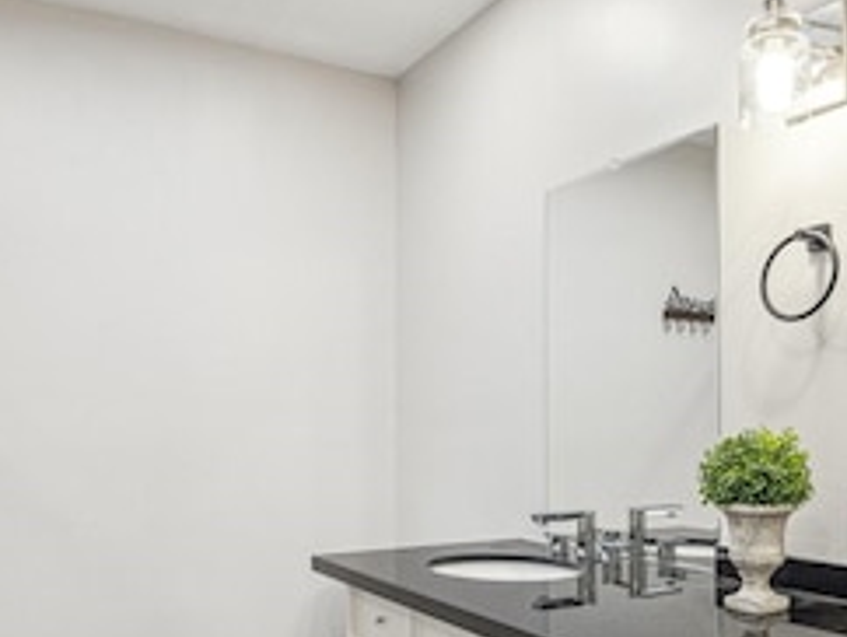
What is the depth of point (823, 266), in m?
1.845
